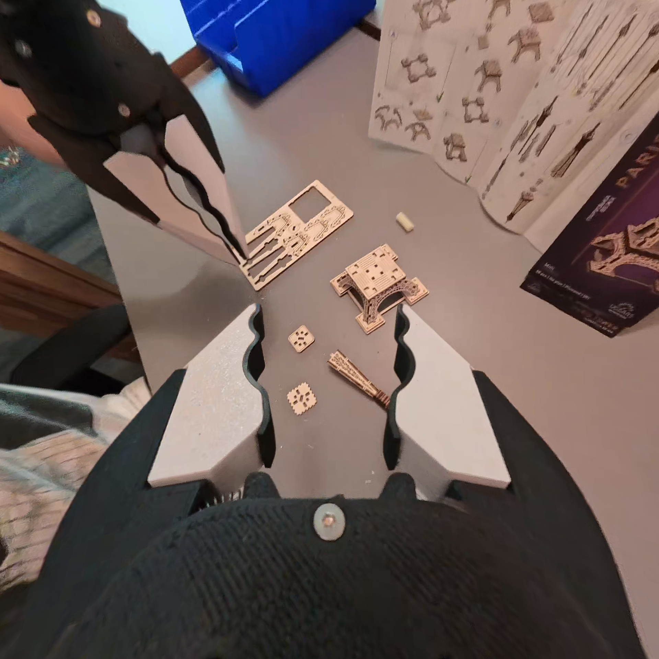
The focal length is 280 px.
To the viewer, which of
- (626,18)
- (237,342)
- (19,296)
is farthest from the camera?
(19,296)

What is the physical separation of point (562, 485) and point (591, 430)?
25.8cm

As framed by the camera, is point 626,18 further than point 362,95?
No

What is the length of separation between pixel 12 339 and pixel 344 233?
221.7cm

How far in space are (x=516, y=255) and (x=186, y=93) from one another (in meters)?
0.330

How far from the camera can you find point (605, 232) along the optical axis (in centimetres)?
22.9

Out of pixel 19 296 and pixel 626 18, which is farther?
pixel 19 296

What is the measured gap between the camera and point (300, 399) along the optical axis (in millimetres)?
307

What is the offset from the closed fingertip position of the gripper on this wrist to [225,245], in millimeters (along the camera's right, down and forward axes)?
(-83, -52, 67)

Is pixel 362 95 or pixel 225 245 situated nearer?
pixel 225 245

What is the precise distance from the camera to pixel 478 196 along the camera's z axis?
13.01 inches

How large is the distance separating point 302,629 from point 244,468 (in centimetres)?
3.5

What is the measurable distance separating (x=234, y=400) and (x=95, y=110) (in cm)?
20.0

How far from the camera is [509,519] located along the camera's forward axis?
0.054 meters

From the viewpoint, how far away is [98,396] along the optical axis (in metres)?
0.529

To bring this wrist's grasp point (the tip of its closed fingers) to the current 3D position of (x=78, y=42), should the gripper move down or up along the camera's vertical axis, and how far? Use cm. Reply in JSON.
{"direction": "up", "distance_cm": 14.2}

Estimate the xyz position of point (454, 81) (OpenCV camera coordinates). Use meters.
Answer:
(0.134, -0.266, 0.297)

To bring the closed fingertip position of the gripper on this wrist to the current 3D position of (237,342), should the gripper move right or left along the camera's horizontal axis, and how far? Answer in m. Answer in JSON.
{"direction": "left", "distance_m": 0.034}

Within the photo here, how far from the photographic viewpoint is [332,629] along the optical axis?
38 millimetres

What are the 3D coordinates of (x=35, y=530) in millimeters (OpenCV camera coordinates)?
(-256, 175, 241)

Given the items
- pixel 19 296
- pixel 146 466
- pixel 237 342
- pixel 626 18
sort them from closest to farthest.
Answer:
1. pixel 146 466
2. pixel 237 342
3. pixel 626 18
4. pixel 19 296

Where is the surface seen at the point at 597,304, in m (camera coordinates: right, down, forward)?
(0.245, -0.023, 0.253)

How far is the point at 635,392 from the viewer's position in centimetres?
24.0

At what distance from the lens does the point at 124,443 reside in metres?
0.067

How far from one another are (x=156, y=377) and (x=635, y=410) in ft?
1.653

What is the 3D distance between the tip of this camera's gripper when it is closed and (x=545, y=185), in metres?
0.267

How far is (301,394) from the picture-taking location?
308 millimetres
